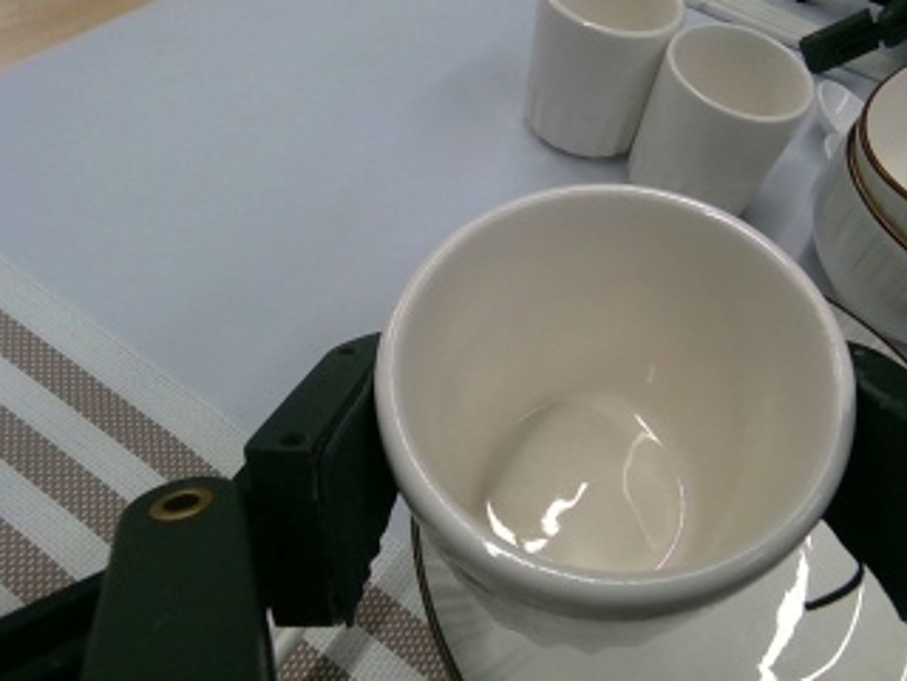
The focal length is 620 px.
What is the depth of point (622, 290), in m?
0.112
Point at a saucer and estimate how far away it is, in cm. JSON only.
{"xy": [809, 625], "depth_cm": 19.0}
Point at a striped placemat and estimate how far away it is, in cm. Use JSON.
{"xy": [75, 427], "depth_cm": 19.8}
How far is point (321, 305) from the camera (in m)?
0.236
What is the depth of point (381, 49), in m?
0.325
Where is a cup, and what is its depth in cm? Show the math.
Location: (721, 137)
Edge pixels: (653, 93), (788, 138)
Apparent size = √((788 - 653)² + (138 - 93)²) = 142 px
Real size ≈ 5.6 cm
Distance from the camera = focal length · real size / apparent size = 620 · 5.6 / 142 = 24.5 cm
